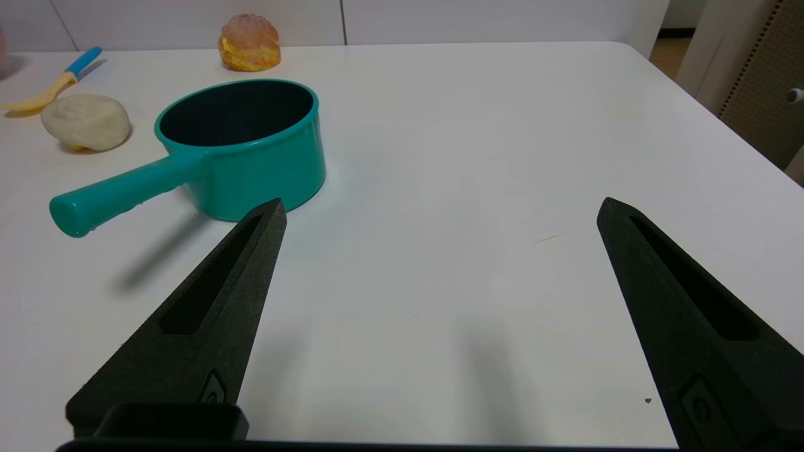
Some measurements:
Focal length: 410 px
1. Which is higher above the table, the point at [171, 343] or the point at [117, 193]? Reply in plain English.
It's the point at [171, 343].
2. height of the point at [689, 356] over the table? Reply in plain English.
Its height is 121 mm.
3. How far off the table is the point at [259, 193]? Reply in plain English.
It's 30 mm up.
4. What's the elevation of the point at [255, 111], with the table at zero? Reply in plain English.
Its height is 42 mm.
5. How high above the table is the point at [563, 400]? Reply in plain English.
Its height is 0 mm.
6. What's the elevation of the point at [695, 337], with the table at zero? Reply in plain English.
It's 125 mm up.
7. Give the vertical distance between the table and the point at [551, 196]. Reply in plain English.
It's 0 mm up.
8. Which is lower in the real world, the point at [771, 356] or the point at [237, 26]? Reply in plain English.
The point at [237, 26] is lower.
